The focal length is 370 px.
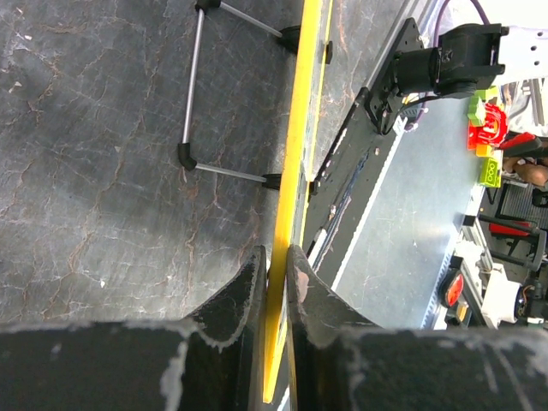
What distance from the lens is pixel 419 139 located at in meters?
0.663

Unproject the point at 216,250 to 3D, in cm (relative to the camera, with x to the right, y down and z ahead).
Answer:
(-5.7, 4.4, 36.7)

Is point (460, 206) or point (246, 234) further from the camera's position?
point (460, 206)

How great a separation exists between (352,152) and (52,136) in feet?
1.213

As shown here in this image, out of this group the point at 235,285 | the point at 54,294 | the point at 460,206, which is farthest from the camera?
the point at 460,206

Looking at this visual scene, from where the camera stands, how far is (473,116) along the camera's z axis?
0.831 metres

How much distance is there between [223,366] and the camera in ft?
0.153

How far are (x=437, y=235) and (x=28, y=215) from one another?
727 mm

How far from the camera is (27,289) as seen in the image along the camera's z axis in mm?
255

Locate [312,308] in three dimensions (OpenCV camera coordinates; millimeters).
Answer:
(9, 24, 85)

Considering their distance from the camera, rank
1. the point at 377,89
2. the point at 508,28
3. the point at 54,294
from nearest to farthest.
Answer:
the point at 54,294 → the point at 508,28 → the point at 377,89

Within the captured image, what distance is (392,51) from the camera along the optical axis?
55.4 cm

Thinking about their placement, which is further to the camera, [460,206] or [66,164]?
[460,206]

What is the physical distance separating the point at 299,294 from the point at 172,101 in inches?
10.55

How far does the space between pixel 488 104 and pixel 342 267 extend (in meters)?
0.628

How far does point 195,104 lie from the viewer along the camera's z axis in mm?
334

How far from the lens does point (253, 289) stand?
0.097 m

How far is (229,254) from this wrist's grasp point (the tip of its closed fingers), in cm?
23.6

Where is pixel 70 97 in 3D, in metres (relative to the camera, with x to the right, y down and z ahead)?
(-0.144, -0.077, 0.263)

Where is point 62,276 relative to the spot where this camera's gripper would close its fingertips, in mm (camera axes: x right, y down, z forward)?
(-154, 33, 121)

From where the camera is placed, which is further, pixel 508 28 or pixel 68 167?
pixel 508 28

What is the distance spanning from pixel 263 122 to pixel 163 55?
0.123 meters

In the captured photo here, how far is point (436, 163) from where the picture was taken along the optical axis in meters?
0.727

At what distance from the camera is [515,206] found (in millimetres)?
3416

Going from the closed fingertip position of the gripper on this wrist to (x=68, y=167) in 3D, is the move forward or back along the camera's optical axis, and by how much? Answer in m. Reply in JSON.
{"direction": "forward", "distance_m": 0.117}

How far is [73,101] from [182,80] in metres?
0.093

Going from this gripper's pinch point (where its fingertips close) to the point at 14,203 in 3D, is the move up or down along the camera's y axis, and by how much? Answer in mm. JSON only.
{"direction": "up", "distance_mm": 21}
